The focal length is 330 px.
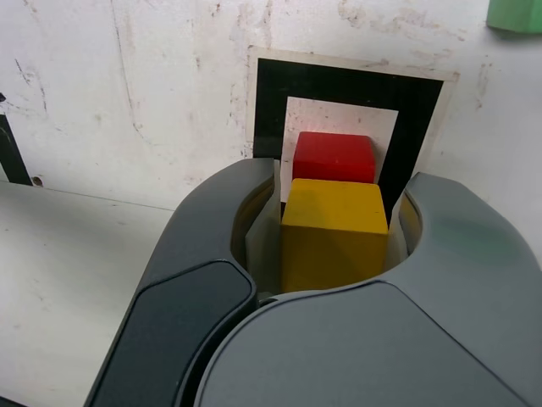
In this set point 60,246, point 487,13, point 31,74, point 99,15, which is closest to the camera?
point 487,13

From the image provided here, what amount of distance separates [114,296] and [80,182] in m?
0.121

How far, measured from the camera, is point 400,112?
17.7 cm

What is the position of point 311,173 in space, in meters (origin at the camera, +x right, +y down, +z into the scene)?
(0.021, -0.015, 0.162)

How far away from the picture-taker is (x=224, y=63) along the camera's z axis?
7.04 inches

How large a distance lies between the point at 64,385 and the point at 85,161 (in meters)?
0.358

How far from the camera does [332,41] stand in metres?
0.164

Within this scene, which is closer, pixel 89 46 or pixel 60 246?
pixel 89 46

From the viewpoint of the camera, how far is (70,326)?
1.141 ft

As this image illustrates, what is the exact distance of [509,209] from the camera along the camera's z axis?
19.6cm

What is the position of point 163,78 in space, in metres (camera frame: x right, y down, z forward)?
(-0.060, -0.072, 0.189)

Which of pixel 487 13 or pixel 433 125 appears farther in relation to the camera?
pixel 433 125

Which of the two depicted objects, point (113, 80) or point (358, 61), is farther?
point (113, 80)

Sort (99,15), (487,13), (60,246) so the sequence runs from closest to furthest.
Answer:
(487,13) < (99,15) < (60,246)

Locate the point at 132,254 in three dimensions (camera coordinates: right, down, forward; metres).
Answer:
(-0.113, 0.042, 0.273)

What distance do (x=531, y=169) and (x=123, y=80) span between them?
238 mm

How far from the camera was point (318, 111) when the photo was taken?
18.5 cm

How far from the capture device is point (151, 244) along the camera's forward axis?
0.864 feet

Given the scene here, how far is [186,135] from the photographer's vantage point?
8.12 inches

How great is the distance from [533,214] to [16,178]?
1.163 feet

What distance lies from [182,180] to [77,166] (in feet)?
0.258

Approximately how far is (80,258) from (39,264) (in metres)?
0.048

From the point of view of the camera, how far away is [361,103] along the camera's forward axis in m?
0.178
